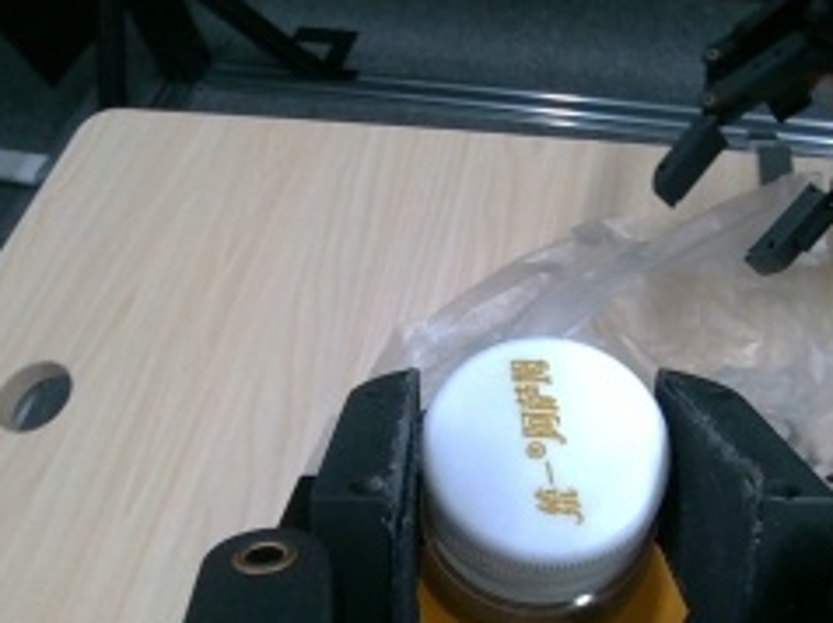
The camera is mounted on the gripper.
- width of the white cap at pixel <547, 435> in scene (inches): 1.1
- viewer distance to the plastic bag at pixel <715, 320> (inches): 17.1
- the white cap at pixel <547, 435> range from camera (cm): 9.3
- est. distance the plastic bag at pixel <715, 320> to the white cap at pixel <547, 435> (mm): 369
